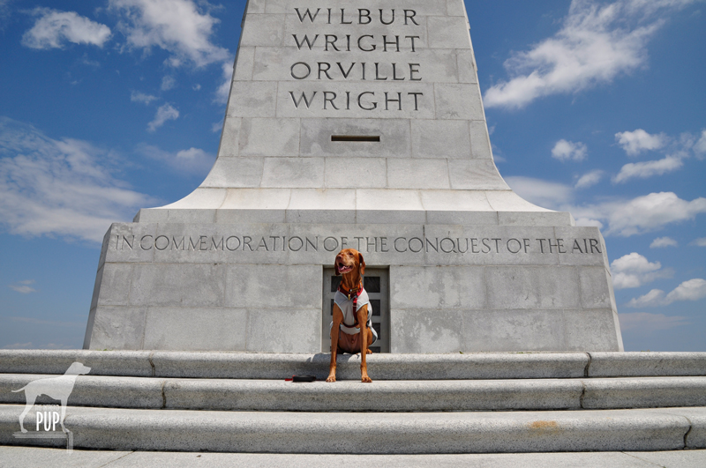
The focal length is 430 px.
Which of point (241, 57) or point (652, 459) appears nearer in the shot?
point (652, 459)

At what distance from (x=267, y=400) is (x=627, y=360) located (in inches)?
199

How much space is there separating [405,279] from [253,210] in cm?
332

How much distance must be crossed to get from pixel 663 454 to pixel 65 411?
6663 millimetres

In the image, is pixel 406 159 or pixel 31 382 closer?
pixel 31 382

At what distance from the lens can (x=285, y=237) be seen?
836 centimetres

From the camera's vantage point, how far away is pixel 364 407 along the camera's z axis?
5.18 meters

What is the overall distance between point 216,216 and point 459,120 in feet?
19.3

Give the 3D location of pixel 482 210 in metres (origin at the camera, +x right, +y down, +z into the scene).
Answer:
(2.64, -0.49, 8.87)

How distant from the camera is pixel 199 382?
544 centimetres

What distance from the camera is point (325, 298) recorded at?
8344 mm

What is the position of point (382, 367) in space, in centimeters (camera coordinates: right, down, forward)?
(40, 182, 592)

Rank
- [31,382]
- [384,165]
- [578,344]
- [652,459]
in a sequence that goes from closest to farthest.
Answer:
1. [652,459]
2. [31,382]
3. [578,344]
4. [384,165]

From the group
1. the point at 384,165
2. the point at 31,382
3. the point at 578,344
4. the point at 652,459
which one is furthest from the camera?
the point at 384,165

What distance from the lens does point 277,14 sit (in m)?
10.8

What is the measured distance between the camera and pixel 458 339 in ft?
26.0

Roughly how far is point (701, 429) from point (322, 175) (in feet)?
24.4

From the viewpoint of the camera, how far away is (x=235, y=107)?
33.2 feet

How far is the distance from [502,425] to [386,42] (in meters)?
9.07

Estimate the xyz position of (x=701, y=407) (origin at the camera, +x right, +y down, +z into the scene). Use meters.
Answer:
(4.44, 2.22, 5.53)

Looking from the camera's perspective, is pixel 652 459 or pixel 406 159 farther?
pixel 406 159

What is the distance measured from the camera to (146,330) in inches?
314

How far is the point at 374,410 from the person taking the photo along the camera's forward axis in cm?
520
